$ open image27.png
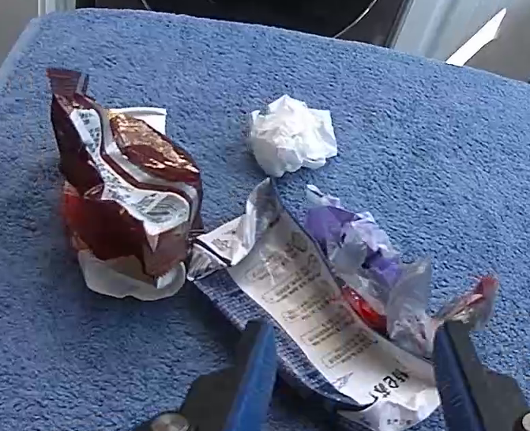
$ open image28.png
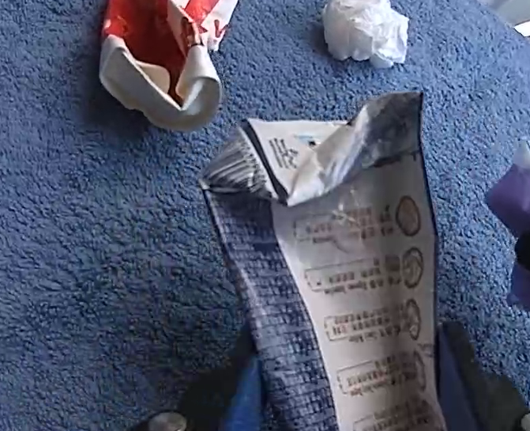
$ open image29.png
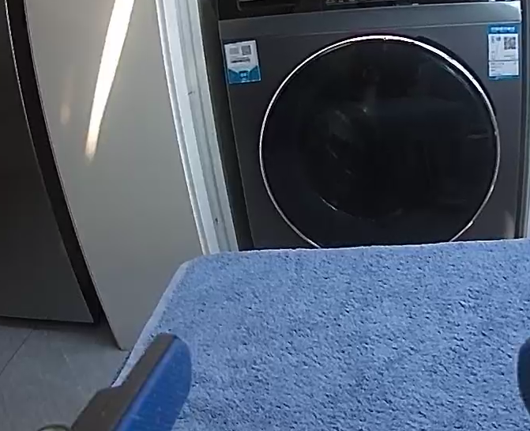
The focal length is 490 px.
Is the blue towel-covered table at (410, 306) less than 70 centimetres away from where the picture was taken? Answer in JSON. {"estimate": true}
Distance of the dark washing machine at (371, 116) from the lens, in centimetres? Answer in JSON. {"estimate_cm": 90}
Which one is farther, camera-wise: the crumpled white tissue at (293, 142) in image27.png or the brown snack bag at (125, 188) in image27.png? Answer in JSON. {"estimate": "crumpled white tissue"}
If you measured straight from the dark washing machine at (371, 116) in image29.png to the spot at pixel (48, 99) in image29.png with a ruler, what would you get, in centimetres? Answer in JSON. {"estimate_cm": 68}
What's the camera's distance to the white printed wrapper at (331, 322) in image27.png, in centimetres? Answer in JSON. {"estimate_cm": 23}
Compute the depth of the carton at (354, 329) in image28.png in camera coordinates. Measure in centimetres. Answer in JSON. {"estimate_cm": 12}
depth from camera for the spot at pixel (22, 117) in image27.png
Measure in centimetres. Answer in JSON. {"estimate_cm": 31}
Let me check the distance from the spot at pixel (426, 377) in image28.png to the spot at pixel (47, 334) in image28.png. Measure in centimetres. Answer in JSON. {"estimate_cm": 12}
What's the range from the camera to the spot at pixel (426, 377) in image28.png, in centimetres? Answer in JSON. {"estimate_cm": 12}
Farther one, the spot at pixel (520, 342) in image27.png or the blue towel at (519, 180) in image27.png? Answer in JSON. {"estimate": "blue towel at (519, 180) in image27.png"}
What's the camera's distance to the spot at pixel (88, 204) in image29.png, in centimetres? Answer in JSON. {"estimate_cm": 106}
